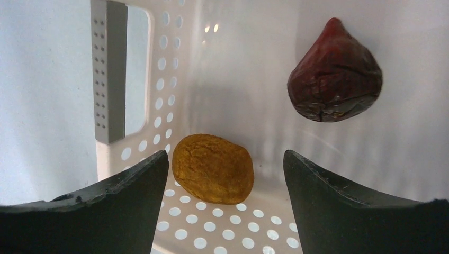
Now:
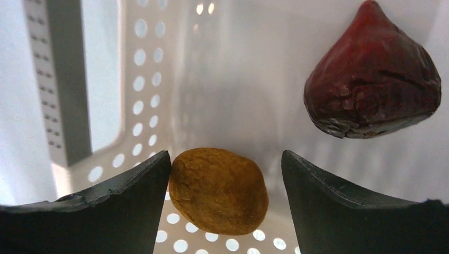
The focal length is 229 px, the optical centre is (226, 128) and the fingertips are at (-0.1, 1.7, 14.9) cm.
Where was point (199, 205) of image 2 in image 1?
[203, 184]
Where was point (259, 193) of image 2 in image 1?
[250, 176]
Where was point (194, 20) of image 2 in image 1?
[202, 36]
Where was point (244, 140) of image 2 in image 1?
[240, 132]
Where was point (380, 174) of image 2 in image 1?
[357, 155]
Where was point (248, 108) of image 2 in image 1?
[245, 105]
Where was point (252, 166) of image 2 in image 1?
[245, 154]
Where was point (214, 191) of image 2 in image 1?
[217, 176]
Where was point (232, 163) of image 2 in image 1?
[230, 152]
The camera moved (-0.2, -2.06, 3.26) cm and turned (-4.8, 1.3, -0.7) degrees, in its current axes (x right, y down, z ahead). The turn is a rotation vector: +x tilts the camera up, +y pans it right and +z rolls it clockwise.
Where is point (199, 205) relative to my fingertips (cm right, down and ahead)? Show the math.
In image 1: (203, 184)
Lens distortion: small
Without the rotation = (203, 184) rotated by (4.8, -1.3, 0.7) degrees = (198, 164)
Shift in y = 164 − 205 = -41 px
Pixels from centre = 164 − 128 = 36 px
Depth = (focal length × move down − pixels from centre × move ahead) ÷ shift = (229 × (-2.06) − 36 × 3.26) ÷ (-41) = (-471.74 − 117.36) ÷ (-41) = -589.1 ÷ (-41) = 14.4 cm
Right of the camera = (x − centre x) × depth ÷ focal length = (199 − 226) × 14.4 ÷ 229 = -1.7 cm
Down from the camera = (y − centre y) × depth ÷ focal length = (205 − 128) × 14.4 ÷ 229 = 4.8 cm
Offset = (right, down, depth) − fingertips = (-1.7, 4.8, 14.4) − (-0.1, 1.7, 14.9) = (-1.6, 3.1, -0.5) cm
Between the fingers? maybe
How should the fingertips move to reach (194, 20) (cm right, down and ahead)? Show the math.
In image 1: (202, 36)
Lens distortion: small
Without the rotation = (202, 36) rotated by (4.8, -1.3, 0.7) degrees = (197, 12)
Shift in y = 12 − 20 = -8 px, too small to triangulate
Depth ≈ 14.1 cm
Right of the camera = (x − centre x) × depth ÷ focal length = (194 − 226) × 14.1 ÷ 229 = -2.0 cm
Down from the camera = (y − centre y) × depth ÷ focal length = (20 − 128) × 14.1 ÷ 229 = -6.6 cm
Offset = (right, down, depth) − fingertips = (-2.0, -6.6, 14.1) − (-0.1, 1.7, 14.9) = (-1.9, -8.3, -0.8) cm
Between the fingers? no
